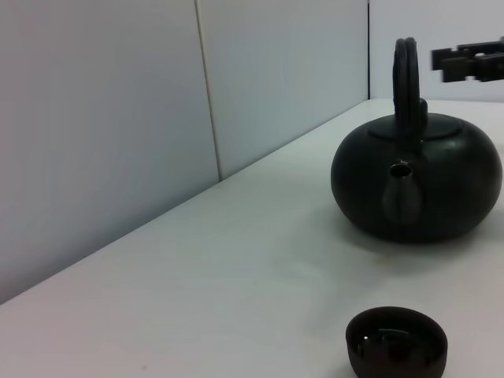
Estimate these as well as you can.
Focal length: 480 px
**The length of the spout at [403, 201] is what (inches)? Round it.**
roughly 2 inches

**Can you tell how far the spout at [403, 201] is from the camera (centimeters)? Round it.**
roughly 35 centimeters

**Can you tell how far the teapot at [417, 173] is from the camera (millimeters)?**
roughly 355 millimeters

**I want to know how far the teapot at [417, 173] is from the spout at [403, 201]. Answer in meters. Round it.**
roughly 0.02 meters

